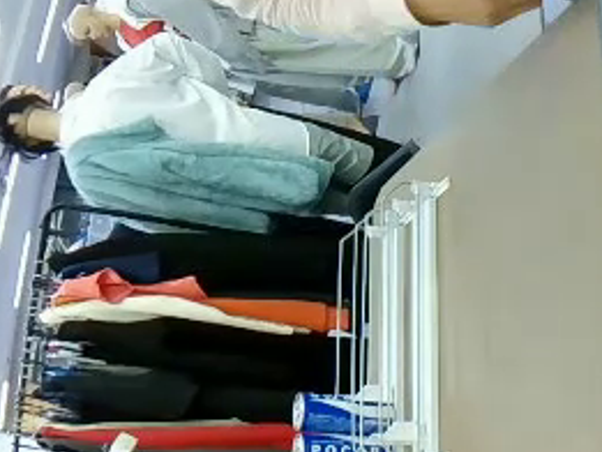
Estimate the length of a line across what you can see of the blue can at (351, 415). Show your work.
Actual size ≈ 13.2 cm
Endpoints: (293, 411), (390, 418)
Apparent size = √((390 - 293)² + (418 - 411)²) = 97 px
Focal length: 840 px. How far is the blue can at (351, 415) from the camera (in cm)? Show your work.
Distance = focal length · actual size / apparent size = 840 · 13.2 / 97 = 114.3 cm
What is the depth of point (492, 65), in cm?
247.8
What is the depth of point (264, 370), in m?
1.733
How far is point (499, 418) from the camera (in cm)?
88.5
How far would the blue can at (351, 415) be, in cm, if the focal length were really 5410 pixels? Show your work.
Distance = focal length · actual size / apparent size = 5410 · 13.2 / 97 = 736.2 cm
